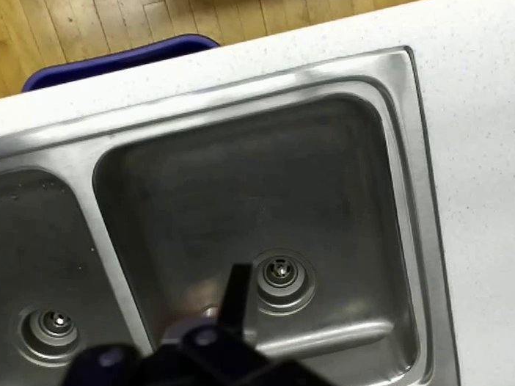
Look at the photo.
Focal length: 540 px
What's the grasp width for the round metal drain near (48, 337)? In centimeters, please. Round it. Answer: Close to 11 cm.
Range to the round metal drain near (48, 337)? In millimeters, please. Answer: The camera is 877 mm from the round metal drain near (48, 337).
